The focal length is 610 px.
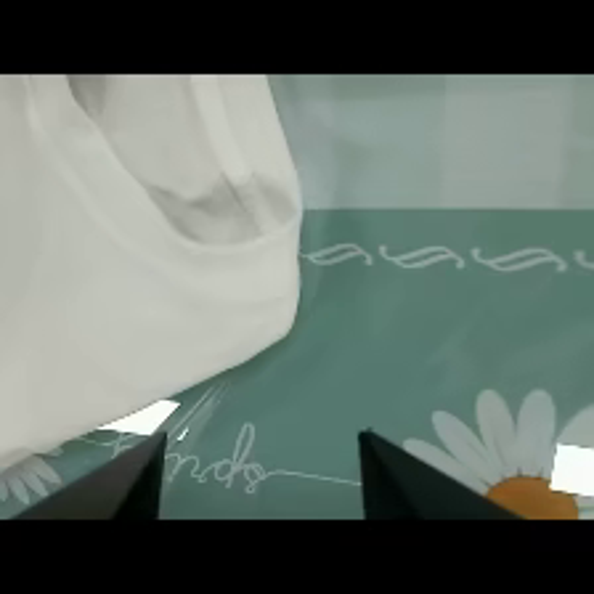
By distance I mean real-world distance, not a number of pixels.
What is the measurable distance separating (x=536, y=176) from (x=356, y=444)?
0.473ft

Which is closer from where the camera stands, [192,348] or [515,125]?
[515,125]

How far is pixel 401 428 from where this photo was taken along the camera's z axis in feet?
0.93

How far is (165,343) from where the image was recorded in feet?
1.02

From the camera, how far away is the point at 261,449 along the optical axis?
318mm

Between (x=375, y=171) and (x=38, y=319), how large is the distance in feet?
0.66

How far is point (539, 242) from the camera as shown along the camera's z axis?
8.94 inches

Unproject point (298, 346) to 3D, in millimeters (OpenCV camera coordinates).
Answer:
(19, 7, 284)

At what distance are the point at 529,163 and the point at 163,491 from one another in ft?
0.85

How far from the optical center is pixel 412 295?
0.833 feet

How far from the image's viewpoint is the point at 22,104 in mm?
279

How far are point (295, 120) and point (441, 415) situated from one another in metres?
0.14

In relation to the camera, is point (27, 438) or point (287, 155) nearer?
point (287, 155)

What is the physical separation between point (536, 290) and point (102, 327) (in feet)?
0.69

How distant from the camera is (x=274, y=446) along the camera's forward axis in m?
0.32

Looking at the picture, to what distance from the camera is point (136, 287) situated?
0.30m

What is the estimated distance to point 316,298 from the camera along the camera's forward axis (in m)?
0.27

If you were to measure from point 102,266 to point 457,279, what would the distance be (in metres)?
0.17

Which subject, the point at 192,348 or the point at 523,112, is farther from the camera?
the point at 192,348

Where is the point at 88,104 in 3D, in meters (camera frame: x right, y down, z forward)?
(-0.074, -0.099, 0.267)

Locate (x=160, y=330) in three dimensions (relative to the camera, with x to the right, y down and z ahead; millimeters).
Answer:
(-49, 0, 309)
